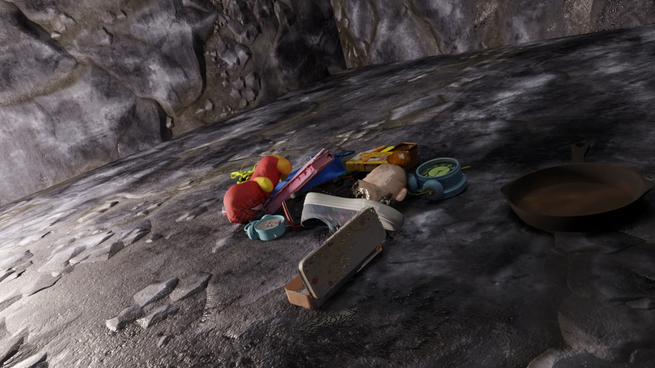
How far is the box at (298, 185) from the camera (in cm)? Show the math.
Edges: (264, 211), (330, 152)
Actual size across the view ≈ 22.6 cm
Apparent size = sqrt((330 - 264)^2 + (211 - 152)^2) = 89 px
Focal length ≈ 470 px
Distance = focal length * actual size / apparent size = 470 * 22.6 / 89 = 119.3 cm
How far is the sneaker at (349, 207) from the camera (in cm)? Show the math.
Edges: (302, 208), (404, 221)
Actual size across the view ≈ 21.5 cm
Apparent size = sqrt((404 - 302)^2 + (221 - 208)^2) = 103 px
Distance = focal length * actual size / apparent size = 470 * 21.5 / 103 = 98.1 cm
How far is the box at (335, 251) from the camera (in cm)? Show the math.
Edges: (289, 301), (380, 221)
Actual size across the view ≈ 22.3 cm
Apparent size = sqrt((380 - 289)^2 + (301 - 221)^2) = 121 px
Distance = focal length * actual size / apparent size = 470 * 22.3 / 121 = 86.6 cm
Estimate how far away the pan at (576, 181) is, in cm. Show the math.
Edges: (500, 190), (652, 183)
Actual size across the view ≈ 29.6 cm
Apparent size = sqrt((652 - 500)^2 + (190 - 183)^2) = 152 px
Distance = focal length * actual size / apparent size = 470 * 29.6 / 152 = 91.5 cm
